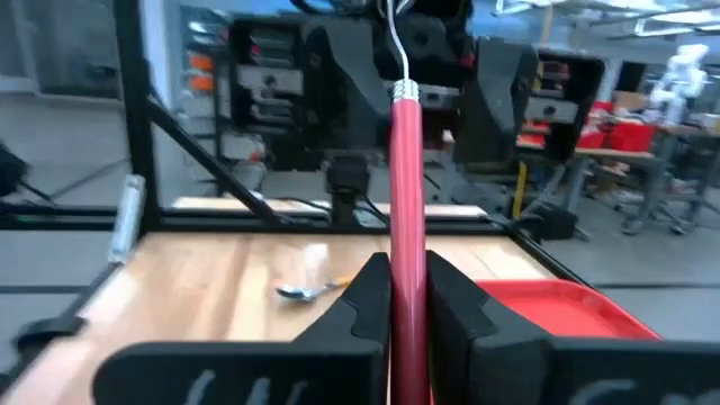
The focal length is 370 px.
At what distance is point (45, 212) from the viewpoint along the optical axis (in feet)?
2.063

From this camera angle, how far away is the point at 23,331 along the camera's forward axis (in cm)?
39.0

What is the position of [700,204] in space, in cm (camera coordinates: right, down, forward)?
(306.1, 0.7, 324.6)

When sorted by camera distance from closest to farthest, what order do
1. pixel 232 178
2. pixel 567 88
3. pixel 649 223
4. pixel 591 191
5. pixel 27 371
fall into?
pixel 567 88 → pixel 27 371 → pixel 232 178 → pixel 649 223 → pixel 591 191

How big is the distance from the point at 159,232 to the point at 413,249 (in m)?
0.671

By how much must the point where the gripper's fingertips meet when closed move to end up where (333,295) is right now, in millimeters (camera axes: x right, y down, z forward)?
(-50, 113, 411)

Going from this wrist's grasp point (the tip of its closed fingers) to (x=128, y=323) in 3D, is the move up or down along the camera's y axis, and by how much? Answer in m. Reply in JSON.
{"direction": "down", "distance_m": 0.123}

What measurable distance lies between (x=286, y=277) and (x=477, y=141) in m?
0.456

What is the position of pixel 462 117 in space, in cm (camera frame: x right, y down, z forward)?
(4.8, -4.1, 17.2)

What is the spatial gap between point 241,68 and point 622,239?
3.649 meters

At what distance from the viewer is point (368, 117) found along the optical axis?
4.57 inches

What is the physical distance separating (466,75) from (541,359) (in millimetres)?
165

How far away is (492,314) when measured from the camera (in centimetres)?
6.7

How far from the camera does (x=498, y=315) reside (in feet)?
0.217

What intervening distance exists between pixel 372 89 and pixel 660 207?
14.219ft

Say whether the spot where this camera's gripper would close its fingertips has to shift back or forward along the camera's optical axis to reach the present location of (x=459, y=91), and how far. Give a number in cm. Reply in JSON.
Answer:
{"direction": "forward", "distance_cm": 6.9}

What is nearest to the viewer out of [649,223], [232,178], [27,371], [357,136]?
[357,136]

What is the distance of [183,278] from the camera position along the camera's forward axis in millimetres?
521

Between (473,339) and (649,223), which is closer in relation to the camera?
(473,339)

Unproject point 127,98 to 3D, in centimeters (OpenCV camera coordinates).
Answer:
(-36.2, -16.3, 55.7)

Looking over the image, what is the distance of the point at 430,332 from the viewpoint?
79 millimetres

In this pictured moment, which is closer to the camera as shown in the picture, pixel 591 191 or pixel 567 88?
pixel 567 88

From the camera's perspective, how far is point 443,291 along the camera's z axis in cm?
7.7

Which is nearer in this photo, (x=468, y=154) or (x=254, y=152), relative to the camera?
(x=468, y=154)

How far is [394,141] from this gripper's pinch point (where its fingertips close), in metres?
0.037

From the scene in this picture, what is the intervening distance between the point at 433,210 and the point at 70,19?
495.4 centimetres

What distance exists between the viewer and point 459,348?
61 mm
